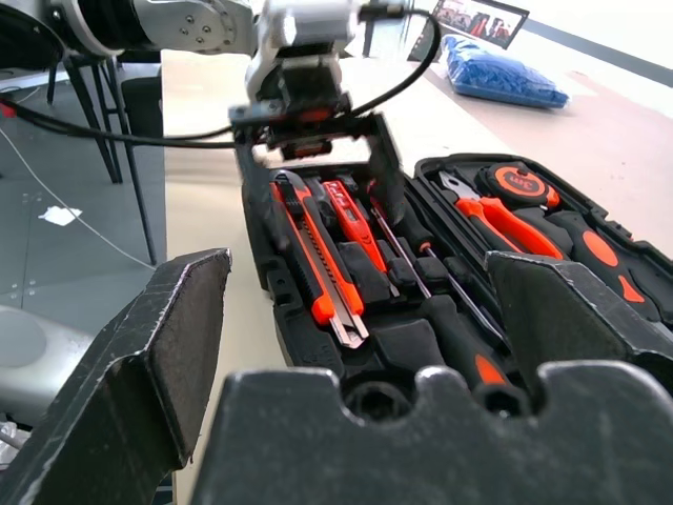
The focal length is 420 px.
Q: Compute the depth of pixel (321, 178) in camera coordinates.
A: 33.7 cm
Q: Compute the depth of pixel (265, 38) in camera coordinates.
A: 24.2 cm
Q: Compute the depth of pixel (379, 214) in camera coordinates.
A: 31.1 cm
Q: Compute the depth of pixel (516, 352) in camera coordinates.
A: 9.0 cm
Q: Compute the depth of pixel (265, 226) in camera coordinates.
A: 26.1 cm
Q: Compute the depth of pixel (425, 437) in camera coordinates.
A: 4.3 cm
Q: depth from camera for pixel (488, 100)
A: 61.0 cm
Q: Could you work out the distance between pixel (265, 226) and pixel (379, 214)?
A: 9.2 cm
